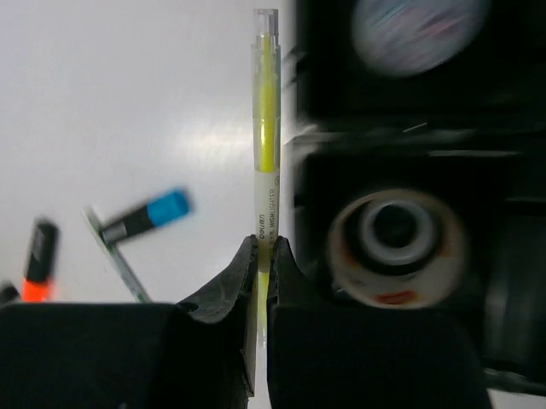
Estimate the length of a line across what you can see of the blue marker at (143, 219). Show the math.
Real span ≈ 2.3 cm
Edge pixels: (138, 206), (148, 229)
Span in the image = √((148 - 138)² + (229 - 206)²) = 25 px
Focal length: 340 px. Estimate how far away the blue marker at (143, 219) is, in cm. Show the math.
Distance from the camera = focal length · real span / span in the image = 340 · 2.3 / 25 = 31.3 cm
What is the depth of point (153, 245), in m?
0.322
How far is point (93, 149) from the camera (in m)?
0.313
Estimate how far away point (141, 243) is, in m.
0.325
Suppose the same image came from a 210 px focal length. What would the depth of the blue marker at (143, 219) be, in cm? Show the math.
Distance from the camera = focal length · real span / span in the image = 210 · 2.3 / 25 = 19.3 cm
